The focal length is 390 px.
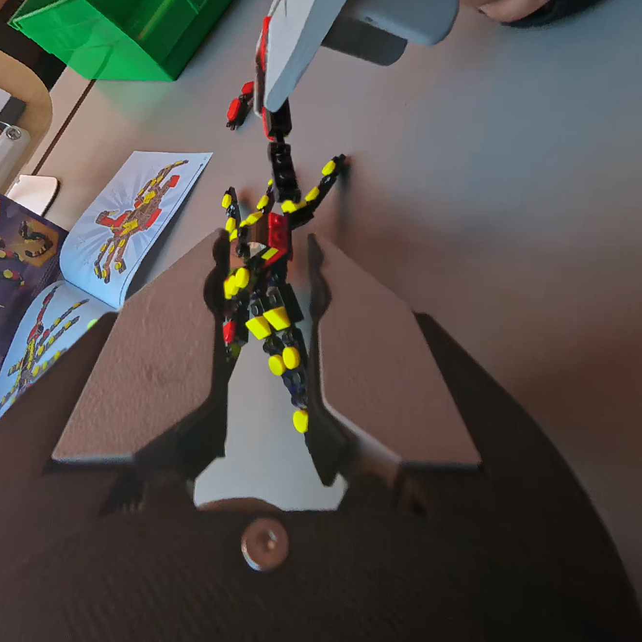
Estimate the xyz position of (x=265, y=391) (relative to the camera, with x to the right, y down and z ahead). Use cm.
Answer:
(-2.7, 3.1, 18.1)

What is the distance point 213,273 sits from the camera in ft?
0.34

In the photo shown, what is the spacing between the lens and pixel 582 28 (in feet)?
0.57

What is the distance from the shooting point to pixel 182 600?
0.05 m

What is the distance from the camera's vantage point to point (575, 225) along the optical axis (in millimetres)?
149

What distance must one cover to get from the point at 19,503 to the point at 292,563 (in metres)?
0.04

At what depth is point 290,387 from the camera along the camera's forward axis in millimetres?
156

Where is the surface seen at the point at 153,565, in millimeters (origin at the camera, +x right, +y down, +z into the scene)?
(-21, 29, 50)

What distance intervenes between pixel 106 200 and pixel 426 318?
0.987ft

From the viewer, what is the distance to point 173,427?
68 mm

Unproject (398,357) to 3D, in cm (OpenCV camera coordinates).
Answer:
(1.5, 0.7, 8.6)

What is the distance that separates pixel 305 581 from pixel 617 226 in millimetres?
151

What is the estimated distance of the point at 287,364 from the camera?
15.1 centimetres

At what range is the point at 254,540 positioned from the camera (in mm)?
55

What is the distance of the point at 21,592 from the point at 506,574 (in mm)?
58

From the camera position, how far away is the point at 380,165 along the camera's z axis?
19.7 cm

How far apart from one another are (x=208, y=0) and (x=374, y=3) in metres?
0.30

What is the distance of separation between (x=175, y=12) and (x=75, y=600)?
0.41 m
